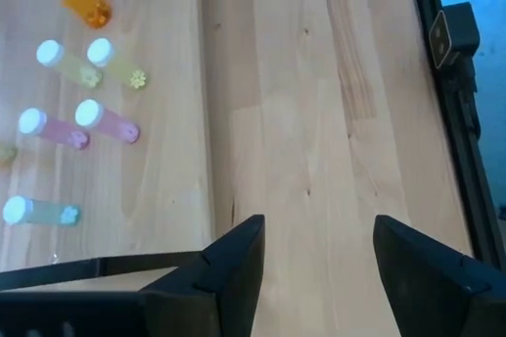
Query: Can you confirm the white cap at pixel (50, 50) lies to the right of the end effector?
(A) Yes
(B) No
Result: B
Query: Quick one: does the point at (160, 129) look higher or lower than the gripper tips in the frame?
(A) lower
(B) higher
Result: B
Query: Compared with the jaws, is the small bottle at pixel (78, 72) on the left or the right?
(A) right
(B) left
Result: B
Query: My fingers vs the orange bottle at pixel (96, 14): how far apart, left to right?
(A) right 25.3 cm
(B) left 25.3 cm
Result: B
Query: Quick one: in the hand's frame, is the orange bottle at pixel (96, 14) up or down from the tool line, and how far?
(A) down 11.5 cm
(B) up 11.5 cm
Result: B
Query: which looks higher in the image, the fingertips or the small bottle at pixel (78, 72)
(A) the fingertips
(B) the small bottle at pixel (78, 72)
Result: B
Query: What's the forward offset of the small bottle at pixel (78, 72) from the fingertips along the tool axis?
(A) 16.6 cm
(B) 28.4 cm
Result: B
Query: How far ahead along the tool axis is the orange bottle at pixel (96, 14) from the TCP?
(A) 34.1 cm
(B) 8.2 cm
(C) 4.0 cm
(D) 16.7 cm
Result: A
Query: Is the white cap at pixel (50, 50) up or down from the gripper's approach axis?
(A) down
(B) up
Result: B
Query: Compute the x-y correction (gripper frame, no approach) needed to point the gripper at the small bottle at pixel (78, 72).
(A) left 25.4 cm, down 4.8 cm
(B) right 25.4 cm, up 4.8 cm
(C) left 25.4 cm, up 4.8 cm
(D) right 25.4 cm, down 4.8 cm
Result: C
